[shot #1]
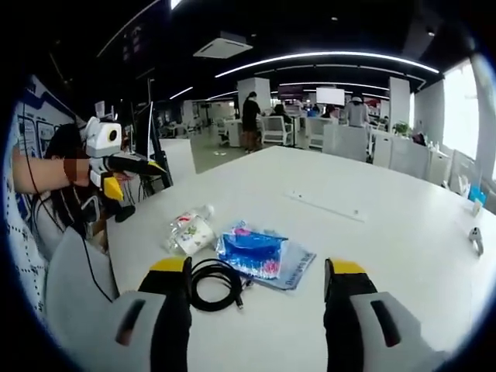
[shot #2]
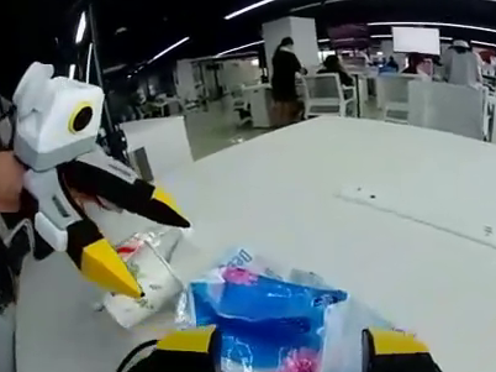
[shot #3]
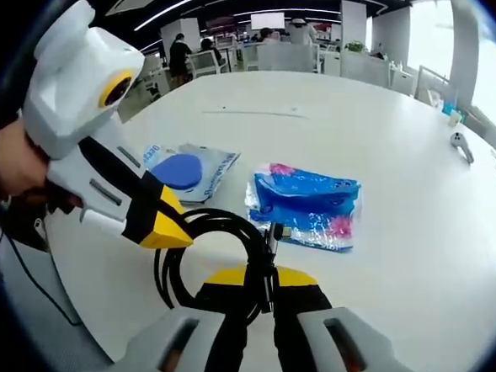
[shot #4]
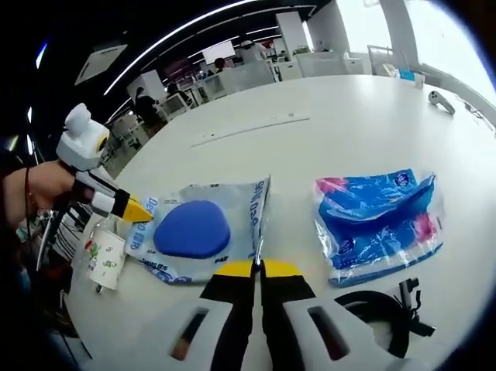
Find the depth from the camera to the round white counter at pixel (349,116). approx. 28.1 cm
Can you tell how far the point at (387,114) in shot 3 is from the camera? approx. 39.1 cm
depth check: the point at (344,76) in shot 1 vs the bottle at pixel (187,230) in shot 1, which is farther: the point at (344,76) in shot 1
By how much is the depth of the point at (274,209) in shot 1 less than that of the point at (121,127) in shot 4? 322.6 cm
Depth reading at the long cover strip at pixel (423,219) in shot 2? approx. 30.9 cm
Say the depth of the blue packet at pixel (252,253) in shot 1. approx. 30.9 cm
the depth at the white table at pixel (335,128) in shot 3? approx. 34.2 cm
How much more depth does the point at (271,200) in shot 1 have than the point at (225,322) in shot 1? approx. 33.9 cm
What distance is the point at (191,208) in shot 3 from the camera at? approx. 24.0 cm
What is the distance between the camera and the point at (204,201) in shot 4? approx. 20.2 cm
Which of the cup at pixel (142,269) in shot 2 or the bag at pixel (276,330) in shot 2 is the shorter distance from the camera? the bag
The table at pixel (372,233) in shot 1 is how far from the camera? approx. 34.3 cm
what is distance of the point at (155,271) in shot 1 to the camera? approx. 7.7 cm
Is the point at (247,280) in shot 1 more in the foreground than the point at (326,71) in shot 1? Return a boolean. true
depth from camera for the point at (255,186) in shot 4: approx. 19.0 cm
